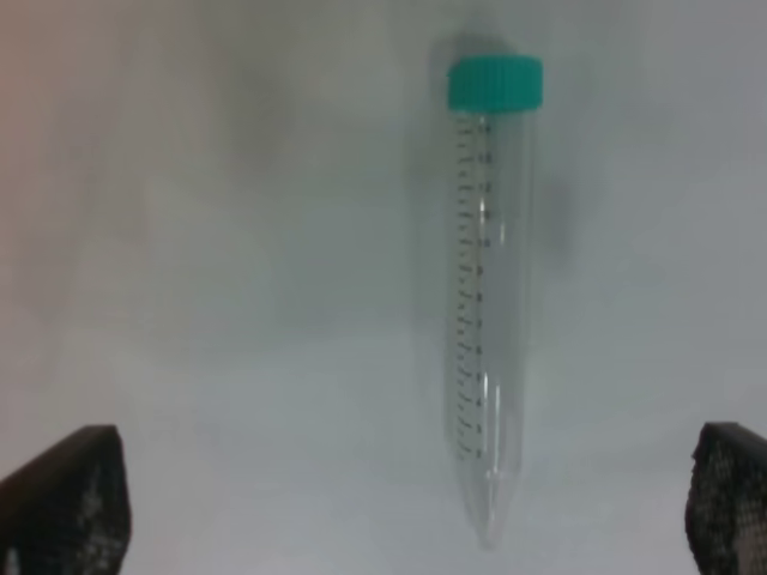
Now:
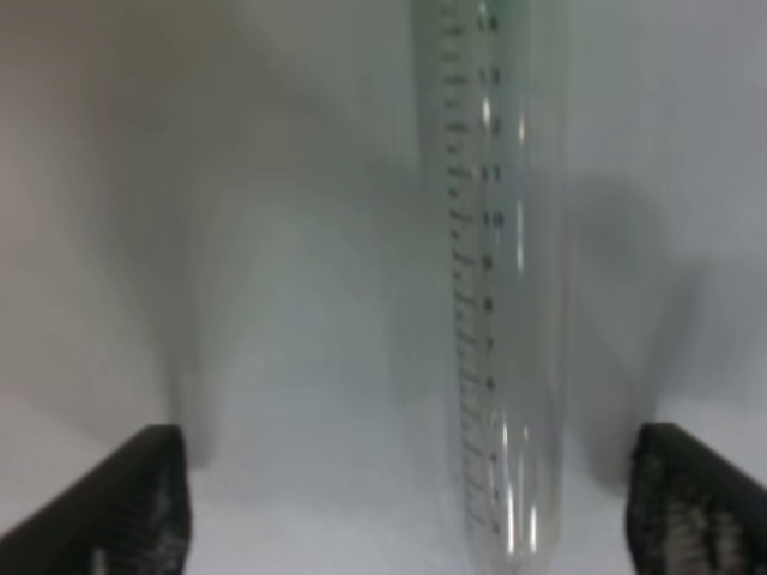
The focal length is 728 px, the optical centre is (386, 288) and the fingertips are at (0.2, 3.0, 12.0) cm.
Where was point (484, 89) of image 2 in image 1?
[482, 194]
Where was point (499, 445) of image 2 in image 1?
[482, 393]
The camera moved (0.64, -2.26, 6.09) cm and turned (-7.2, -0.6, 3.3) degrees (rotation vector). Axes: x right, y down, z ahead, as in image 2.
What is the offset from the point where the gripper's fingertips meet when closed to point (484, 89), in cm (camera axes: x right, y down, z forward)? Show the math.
Match in image 1: (482, 194)
Lens distortion: small
With the camera's turn undone = (482, 194) rotated by (7.2, 0.6, -3.3) degrees = (484, 93)
Parallax in y = 93 − 89 = 4 px, too small to triangulate
Estimated depth ≈ 11.4 cm
Right of the camera = (x − centre x) × depth ÷ focal length = (484 − 386) × 11.4 ÷ 728 = 1.5 cm
Down from the camera = (y − centre y) × depth ÷ focal length = (89 − 288) × 11.4 ÷ 728 = -3.1 cm
Offset = (right, down, depth) − fingertips = (1.5, -3.1, 11.4) − (0.2, 3.0, 12.0) = (1.3, -6.1, -0.6) cm
Between the fingers? no
